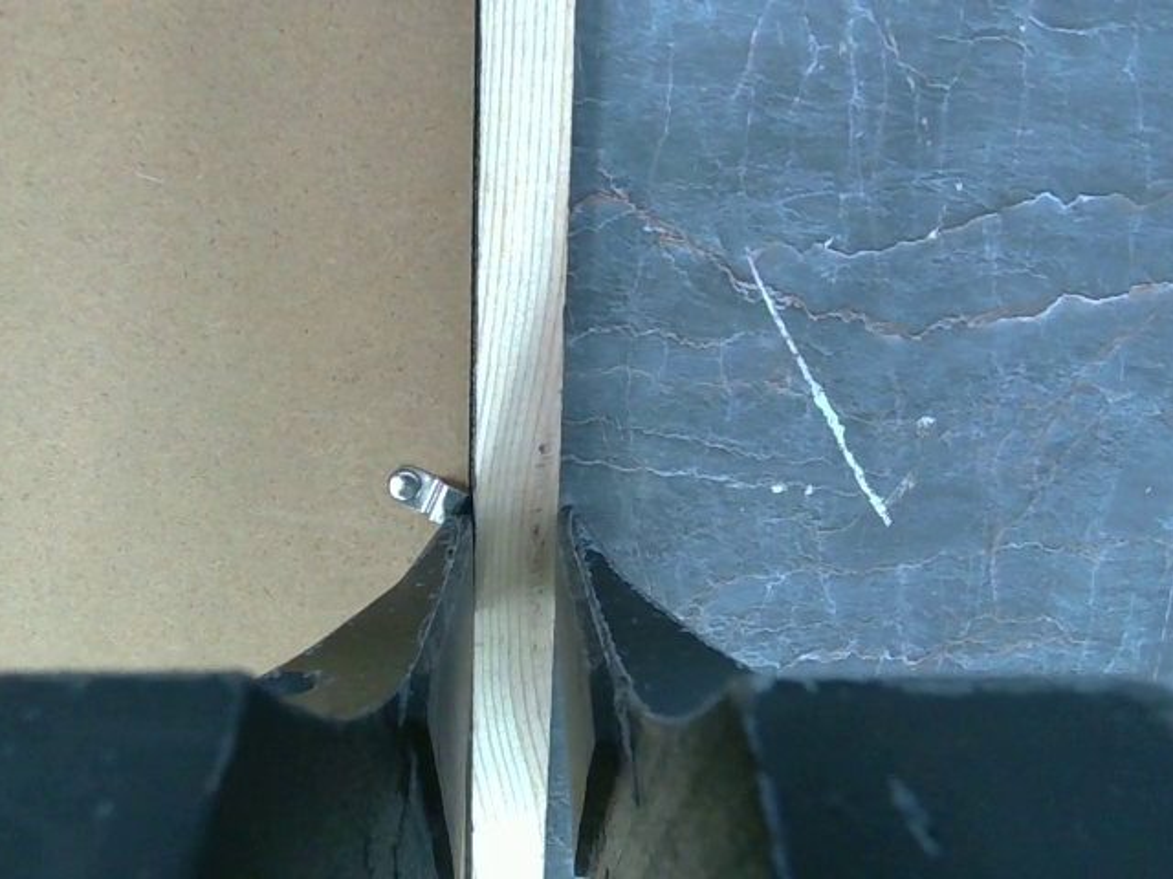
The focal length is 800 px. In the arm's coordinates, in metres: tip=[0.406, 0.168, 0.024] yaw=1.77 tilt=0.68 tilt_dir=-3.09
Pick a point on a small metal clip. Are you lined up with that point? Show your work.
Small metal clip: pixel (416, 486)
Where the gripper would land, going straight down: (512, 520)
Gap right in the image: about -0.018 m
Gap up in the image: about 0.007 m
Image right, in the arm's axes = (cos(yaw), sin(yaw)) = (cos(1.77), sin(1.77)) = (-0.198, 0.980)
Image up, in the arm's axes = (-sin(yaw), cos(yaw)) = (-0.980, -0.198)
Move = gap right * image right + gap up * image up = -0.018 * (-0.198, 0.980) + 0.007 * (-0.980, -0.198) = (-0.003, -0.019) m
New position = tip + move = (0.406, 0.168) + (-0.003, -0.019) = (0.403, 0.149) m
Distance to move = sqrt((-0.003)^2 + (-0.019)^2) = 0.019 m
Lined up (within 0.02 m)? 0.019 < 0.02, so yes
